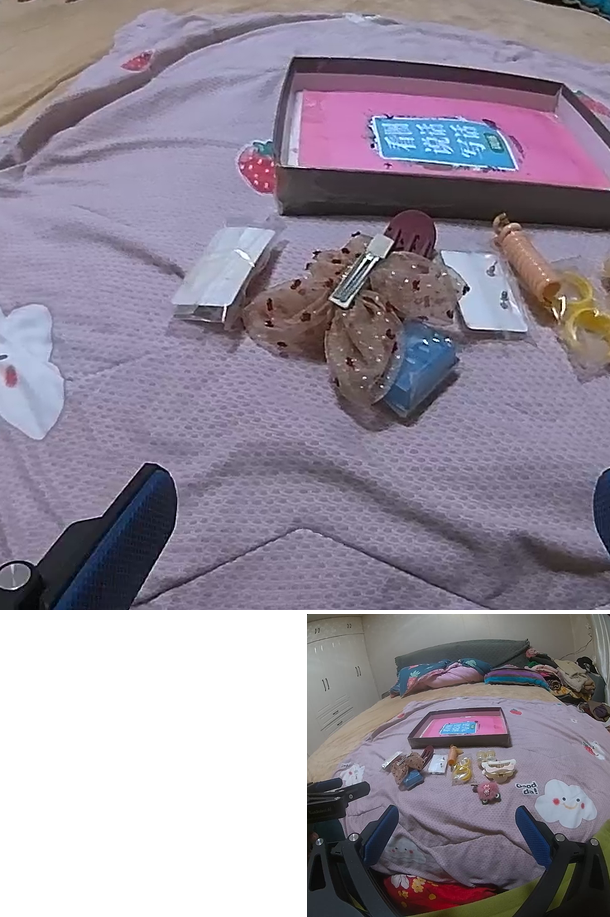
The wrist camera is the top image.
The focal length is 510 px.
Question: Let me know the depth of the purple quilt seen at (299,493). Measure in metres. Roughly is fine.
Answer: 0.22 metres

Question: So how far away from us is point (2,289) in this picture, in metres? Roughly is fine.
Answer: 0.30 metres

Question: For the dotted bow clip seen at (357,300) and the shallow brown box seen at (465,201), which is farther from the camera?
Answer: the shallow brown box

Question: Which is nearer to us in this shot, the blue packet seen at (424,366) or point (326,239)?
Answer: the blue packet seen at (424,366)

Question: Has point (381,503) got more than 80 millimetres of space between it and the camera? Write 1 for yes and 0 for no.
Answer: 1

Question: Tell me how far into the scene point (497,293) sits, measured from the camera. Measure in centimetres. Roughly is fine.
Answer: 29 centimetres

